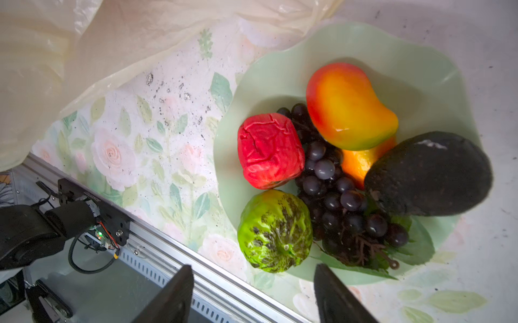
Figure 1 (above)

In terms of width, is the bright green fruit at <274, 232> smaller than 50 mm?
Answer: no
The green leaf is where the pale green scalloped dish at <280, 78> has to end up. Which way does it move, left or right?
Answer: right
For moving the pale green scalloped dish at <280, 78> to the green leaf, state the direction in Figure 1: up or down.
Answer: down
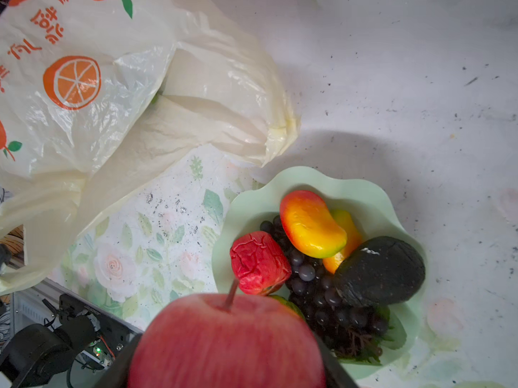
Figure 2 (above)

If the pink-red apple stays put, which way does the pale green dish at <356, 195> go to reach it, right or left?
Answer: left
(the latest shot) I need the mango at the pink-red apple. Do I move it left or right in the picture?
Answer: left
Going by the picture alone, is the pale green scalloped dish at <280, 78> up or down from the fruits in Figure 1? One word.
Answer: up
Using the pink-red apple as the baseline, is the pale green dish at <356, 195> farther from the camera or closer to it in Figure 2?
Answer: farther
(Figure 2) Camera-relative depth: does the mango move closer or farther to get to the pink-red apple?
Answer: closer
